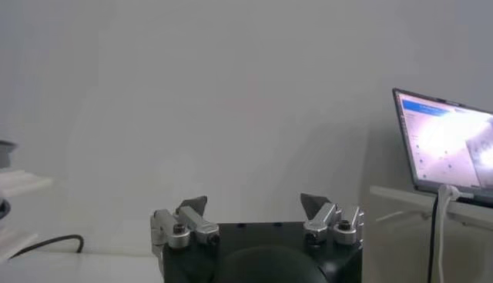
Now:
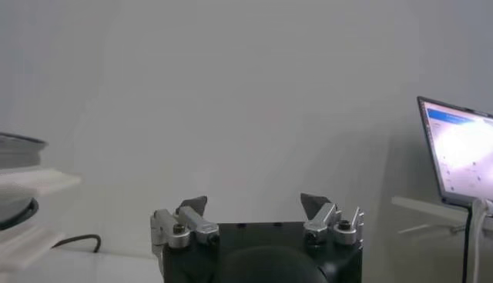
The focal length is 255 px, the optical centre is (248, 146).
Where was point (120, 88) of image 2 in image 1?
[97, 87]
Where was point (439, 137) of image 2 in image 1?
[413, 127]
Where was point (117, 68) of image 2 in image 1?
[93, 67]
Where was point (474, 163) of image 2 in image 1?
[445, 151]
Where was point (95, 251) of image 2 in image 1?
[78, 251]
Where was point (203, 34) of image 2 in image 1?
[180, 30]
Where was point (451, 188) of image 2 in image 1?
[424, 176]
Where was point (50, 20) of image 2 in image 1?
[18, 18]
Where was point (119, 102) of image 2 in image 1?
[96, 101]
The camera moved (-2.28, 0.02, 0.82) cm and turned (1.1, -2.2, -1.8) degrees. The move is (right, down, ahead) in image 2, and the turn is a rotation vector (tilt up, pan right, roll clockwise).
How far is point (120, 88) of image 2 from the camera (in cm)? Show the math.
In image 1: (97, 87)
Lens distortion: small
Without the rotation = (97, 87) rotated by (-1.1, 2.2, 1.8) degrees = (112, 89)
Disparity in x = 112 − 120 = -8 px, too small to triangulate
Depth by eye ≈ 52.8 cm
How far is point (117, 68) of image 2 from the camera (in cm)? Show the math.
In image 1: (93, 67)
Lens distortion: small
Without the rotation = (93, 67) rotated by (-1.1, 2.2, 1.8) degrees = (109, 69)
Disparity in x = 109 − 117 = -8 px, too small to triangulate
Depth by eye ≈ 52.4 cm
